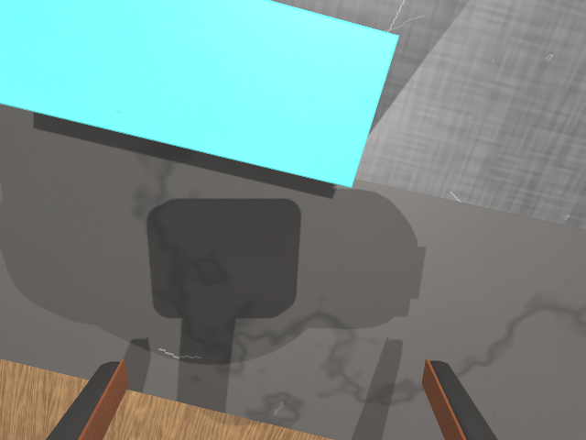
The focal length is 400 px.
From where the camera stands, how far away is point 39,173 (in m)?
0.107

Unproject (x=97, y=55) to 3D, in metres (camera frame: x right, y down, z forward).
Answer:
(-0.039, -0.033, 0.079)

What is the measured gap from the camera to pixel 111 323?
0.409 feet

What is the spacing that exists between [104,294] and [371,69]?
0.098 meters

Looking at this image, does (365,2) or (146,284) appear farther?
(146,284)

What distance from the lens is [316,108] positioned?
0.083 meters

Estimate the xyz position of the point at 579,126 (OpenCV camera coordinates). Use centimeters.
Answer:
(7.1, -2.3, 10.0)

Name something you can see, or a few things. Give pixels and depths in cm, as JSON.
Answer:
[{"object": "block", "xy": [202, 76], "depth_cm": 8.0}]

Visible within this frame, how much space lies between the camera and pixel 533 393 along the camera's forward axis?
0.133 m

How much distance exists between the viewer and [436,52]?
0.094 meters

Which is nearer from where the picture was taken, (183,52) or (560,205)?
(183,52)

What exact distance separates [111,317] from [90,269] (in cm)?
1.7

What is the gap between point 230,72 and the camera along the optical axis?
80mm

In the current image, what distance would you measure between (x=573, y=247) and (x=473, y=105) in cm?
5.2

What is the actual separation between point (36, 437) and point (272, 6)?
5.589 feet

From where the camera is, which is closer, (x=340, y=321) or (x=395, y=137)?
(x=395, y=137)

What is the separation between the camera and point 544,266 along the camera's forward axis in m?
0.115

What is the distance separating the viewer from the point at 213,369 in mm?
131
